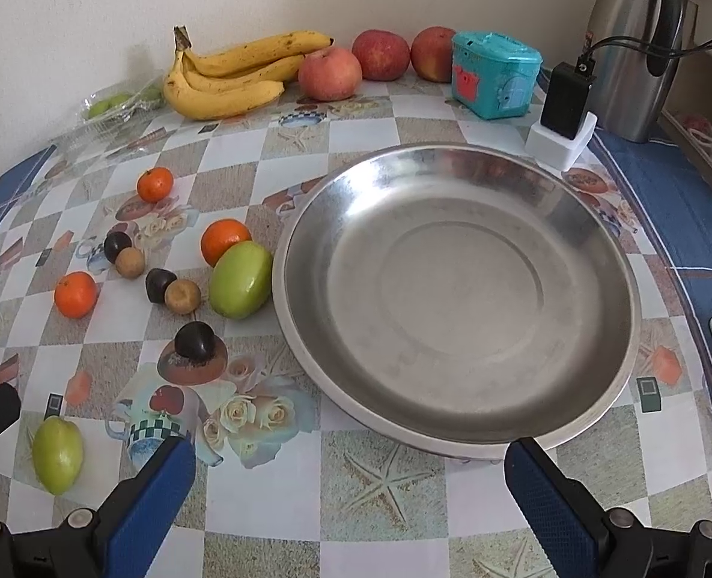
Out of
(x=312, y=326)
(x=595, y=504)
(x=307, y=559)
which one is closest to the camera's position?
(x=595, y=504)

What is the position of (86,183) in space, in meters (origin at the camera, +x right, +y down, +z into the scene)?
(-0.331, -0.144, 0.357)

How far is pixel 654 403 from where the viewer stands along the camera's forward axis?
0.570 ft

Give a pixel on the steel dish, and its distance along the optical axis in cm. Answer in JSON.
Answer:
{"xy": [453, 296], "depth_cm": 23.0}

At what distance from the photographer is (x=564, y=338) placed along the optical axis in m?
0.206

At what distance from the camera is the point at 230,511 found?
0.533 feet

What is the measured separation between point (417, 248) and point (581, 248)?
122 mm

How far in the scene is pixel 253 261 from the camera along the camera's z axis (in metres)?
0.215

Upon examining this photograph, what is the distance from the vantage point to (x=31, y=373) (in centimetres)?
21.9

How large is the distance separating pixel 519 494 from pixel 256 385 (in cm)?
15.9

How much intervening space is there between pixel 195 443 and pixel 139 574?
140mm

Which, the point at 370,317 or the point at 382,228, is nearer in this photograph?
the point at 370,317

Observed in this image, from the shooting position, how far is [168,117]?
429mm

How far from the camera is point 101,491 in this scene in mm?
166

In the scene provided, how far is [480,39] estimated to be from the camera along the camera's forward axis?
11.73 inches

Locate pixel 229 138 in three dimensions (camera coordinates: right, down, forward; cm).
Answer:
(-13.3, -16.5, 35.6)

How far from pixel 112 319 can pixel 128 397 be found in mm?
75

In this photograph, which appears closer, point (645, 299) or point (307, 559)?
point (307, 559)
